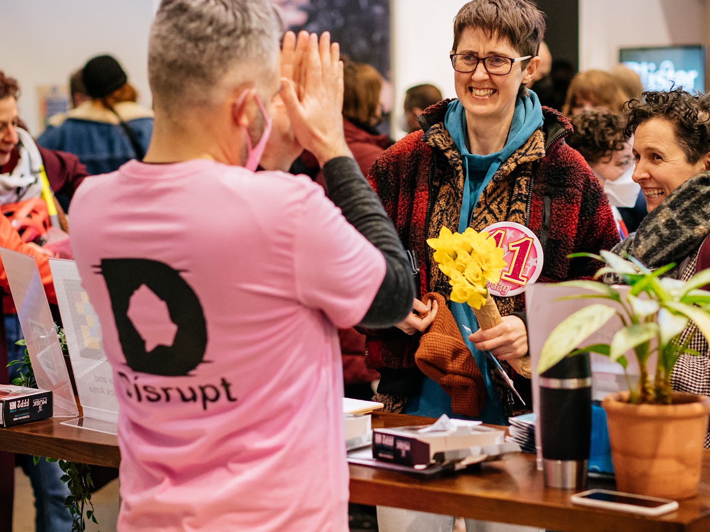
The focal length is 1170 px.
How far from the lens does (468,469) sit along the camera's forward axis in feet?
6.20

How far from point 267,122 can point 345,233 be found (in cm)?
19

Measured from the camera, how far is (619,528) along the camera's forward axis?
64.2 inches

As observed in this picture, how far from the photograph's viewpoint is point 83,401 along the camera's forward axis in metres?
2.35

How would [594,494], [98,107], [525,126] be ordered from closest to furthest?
1. [594,494]
2. [525,126]
3. [98,107]

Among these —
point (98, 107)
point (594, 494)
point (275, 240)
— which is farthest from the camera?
point (98, 107)

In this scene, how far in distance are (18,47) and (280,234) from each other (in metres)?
6.81

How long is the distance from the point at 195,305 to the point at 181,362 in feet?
0.26

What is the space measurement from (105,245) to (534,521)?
0.73 meters

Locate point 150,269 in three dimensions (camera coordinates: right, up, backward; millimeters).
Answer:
(-256, -5, -1477)

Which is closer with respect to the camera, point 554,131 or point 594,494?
point 594,494

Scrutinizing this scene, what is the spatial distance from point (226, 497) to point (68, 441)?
31.0 inches

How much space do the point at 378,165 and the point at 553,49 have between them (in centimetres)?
607

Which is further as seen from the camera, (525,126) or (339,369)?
(525,126)

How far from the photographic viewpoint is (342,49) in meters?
7.98

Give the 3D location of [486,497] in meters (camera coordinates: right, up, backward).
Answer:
(0.20, -0.35, -1.75)

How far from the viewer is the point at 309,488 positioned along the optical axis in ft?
4.98

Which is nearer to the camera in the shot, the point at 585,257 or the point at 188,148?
the point at 188,148

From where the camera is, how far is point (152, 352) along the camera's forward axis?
1.51 metres

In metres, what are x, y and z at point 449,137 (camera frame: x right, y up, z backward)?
(0.20, 0.27, -2.47)

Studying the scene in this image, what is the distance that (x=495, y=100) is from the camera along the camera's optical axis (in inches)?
93.9

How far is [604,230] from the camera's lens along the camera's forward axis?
2.43 metres

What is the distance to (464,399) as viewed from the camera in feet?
7.59
